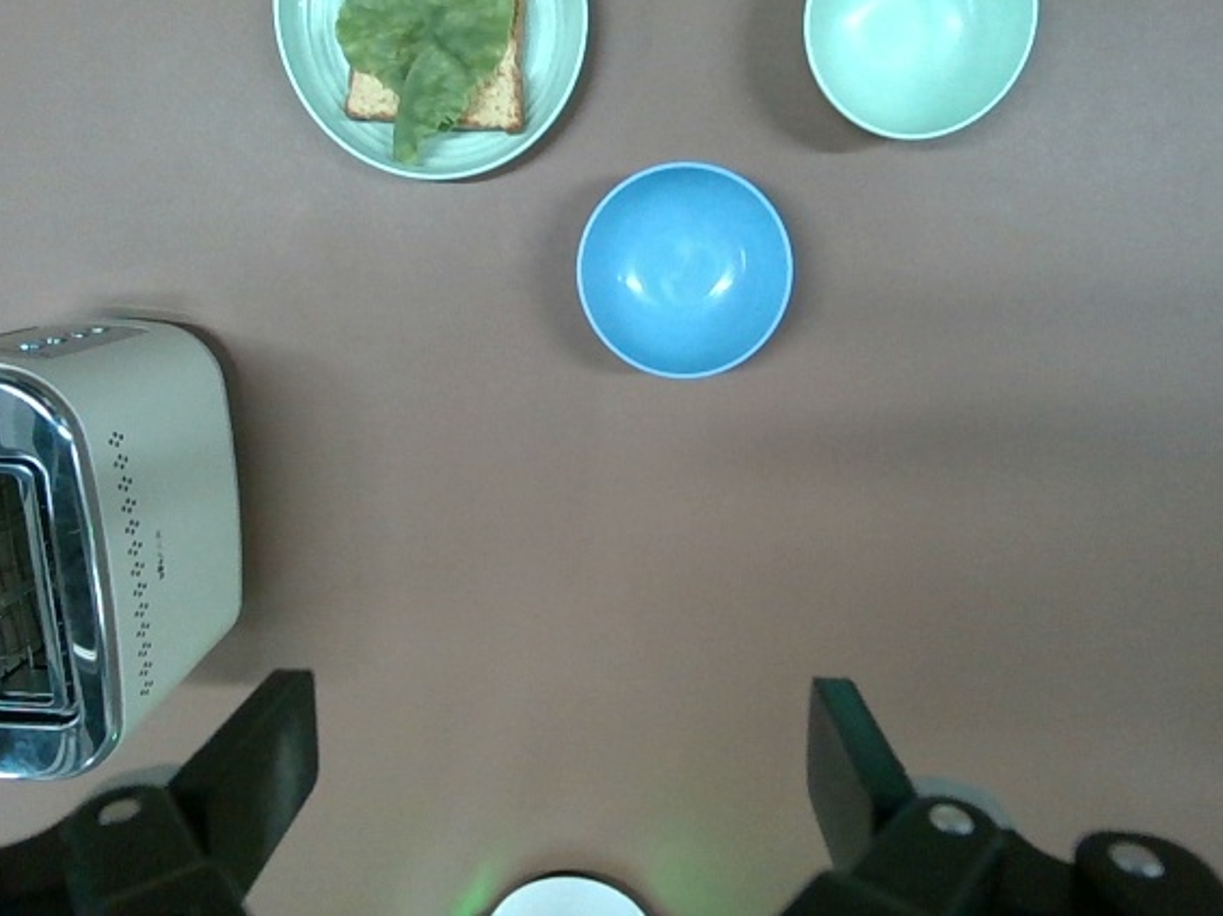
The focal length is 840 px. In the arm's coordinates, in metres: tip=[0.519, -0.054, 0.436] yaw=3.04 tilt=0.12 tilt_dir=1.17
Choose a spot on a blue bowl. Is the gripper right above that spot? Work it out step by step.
Blue bowl: at (683, 262)
Spot straight below the gripper: (624, 367)
Offset right in the picture ≈ 0.042 m
Offset up in the picture ≈ 0.075 m
Picture right, in the arm's axes = (cos(yaw), sin(yaw)) = (cos(3.04), sin(3.04)) = (-0.995, 0.101)
Picture up, in the arm's axes = (-sin(yaw), cos(yaw)) = (-0.101, -0.995)
Move = offset right × picture right + offset up × picture up = 0.042 × (-0.995, 0.101) + 0.075 × (-0.101, -0.995) = (-0.049, -0.070) m
Target = tip + move = (0.519, -0.054) + (-0.049, -0.070) = (0.470, -0.124) m
Length of the move = √((-0.049)² + (-0.070)²) = 0.085 m
Lined up (within 0.02 m)? 0.085 ≥ 0.02, so no
